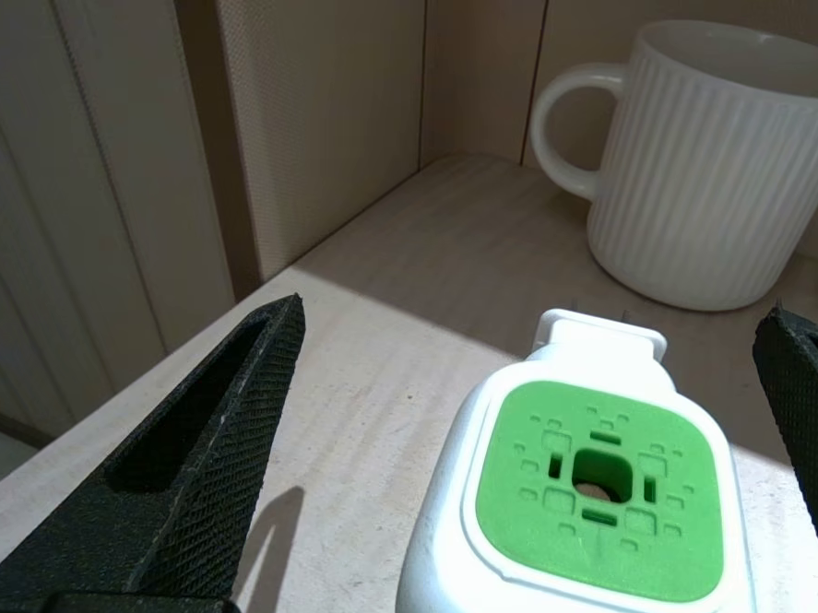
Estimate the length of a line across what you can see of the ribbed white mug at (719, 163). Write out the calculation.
Physical size ≈ 11.4 cm
Edge pixels: (558, 75), (812, 214)
Size in pixels = √((812 − 558)² + (214 − 75)²) = 290 px
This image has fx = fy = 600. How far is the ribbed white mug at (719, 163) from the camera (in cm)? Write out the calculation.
Distance = focal length × physical size / size in pixels = 600 × 11.4 / 290 = 23.6 cm
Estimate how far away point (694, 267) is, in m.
0.24
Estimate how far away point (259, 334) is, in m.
0.11
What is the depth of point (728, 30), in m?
0.25
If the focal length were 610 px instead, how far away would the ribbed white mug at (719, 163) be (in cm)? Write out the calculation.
Distance = focal length × physical size / size in pixels = 610 × 11.4 / 290 = 24.0 cm
